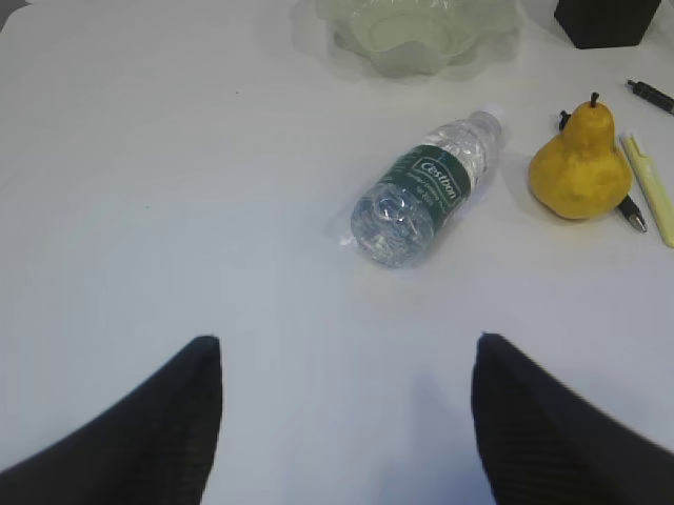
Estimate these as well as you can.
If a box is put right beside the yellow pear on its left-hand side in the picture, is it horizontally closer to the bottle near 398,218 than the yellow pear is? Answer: yes
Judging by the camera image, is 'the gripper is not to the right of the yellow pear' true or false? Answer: true
